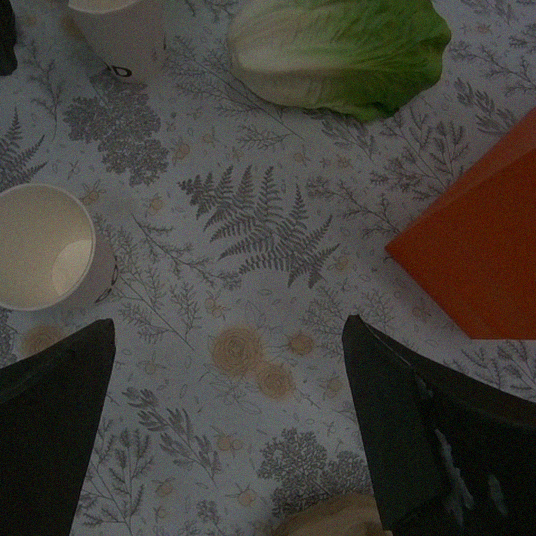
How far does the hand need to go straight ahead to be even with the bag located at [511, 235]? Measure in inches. 3.4 in
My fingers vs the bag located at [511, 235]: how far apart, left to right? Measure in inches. right 6.0 in
